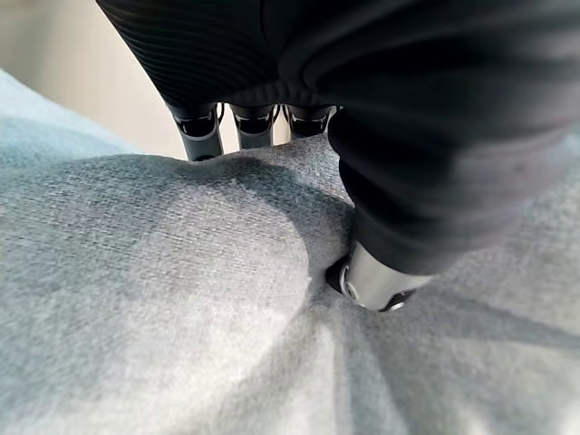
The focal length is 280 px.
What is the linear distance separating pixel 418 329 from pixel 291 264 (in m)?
0.06

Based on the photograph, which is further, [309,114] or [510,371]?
[309,114]

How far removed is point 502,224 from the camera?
0.222 feet

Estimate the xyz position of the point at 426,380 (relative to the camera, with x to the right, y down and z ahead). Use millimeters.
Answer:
(48, 54, 105)

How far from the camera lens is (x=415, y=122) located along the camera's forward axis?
5.5 cm

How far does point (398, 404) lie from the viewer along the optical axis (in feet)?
0.35

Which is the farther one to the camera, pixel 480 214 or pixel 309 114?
pixel 309 114

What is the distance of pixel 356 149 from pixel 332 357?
3.09 inches

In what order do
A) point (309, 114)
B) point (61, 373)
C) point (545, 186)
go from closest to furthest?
point (545, 186) → point (61, 373) → point (309, 114)

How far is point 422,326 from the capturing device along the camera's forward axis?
0.11m

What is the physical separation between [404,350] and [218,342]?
6.9 cm

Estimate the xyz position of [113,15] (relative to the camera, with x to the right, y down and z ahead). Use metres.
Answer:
(-0.048, -0.057, 0.074)

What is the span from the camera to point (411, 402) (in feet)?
0.34

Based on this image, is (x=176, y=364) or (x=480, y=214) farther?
(x=176, y=364)

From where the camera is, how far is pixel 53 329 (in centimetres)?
8.5

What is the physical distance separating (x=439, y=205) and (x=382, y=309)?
0.163ft

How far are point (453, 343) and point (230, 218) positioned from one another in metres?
0.09

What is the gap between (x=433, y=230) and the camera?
6.7 centimetres

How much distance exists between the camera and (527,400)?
93mm

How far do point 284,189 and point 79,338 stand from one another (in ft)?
0.25

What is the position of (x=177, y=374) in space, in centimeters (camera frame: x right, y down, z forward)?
(-3.8, 4.5, 9.1)

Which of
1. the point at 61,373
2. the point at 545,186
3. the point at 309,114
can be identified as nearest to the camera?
the point at 545,186

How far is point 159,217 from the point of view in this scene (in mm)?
80
